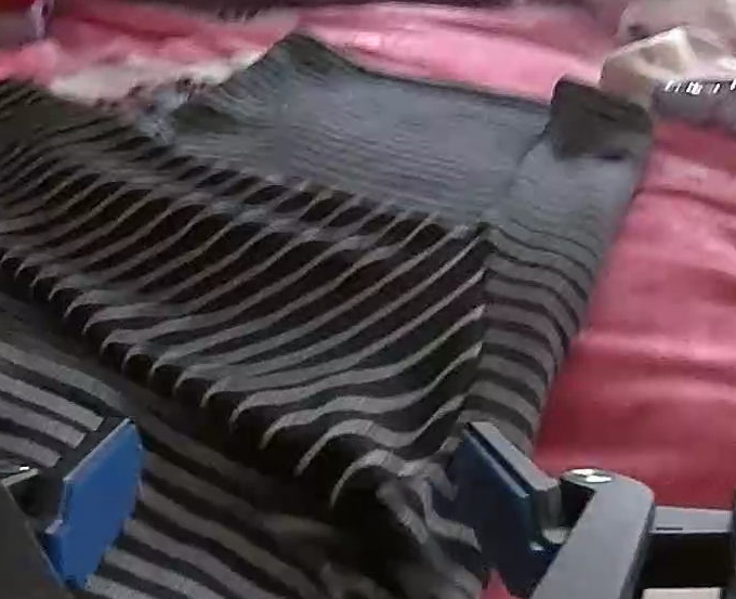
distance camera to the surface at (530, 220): 31.7 cm
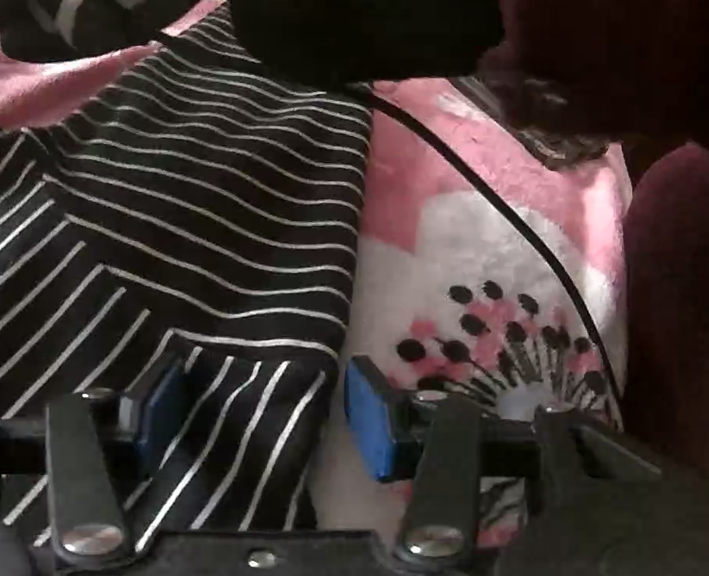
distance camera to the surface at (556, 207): 27.8 cm
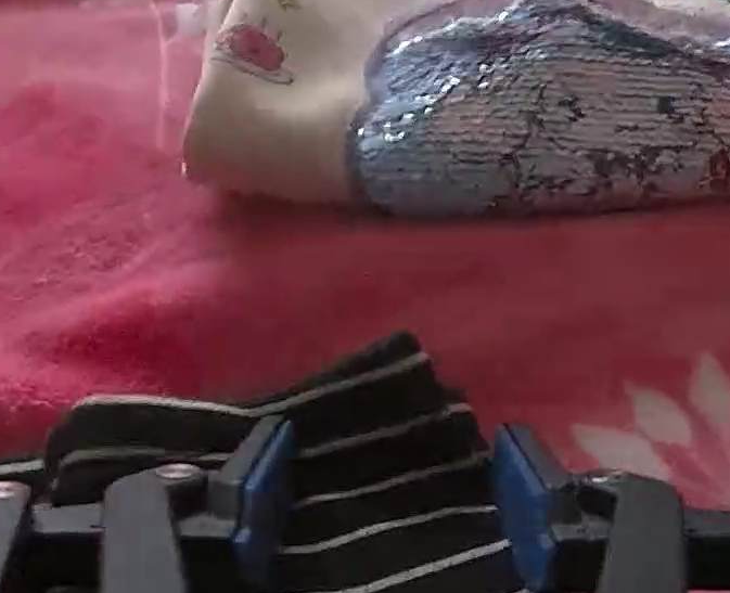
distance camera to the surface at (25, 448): 16.7 cm
